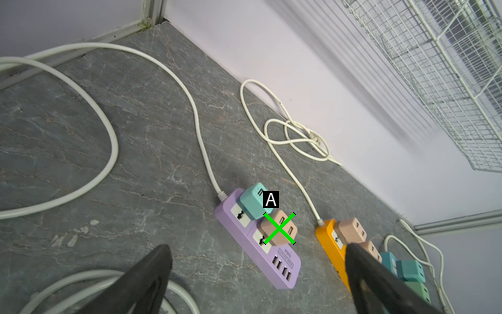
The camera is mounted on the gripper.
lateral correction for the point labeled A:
Right.
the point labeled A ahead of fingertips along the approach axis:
11 cm.
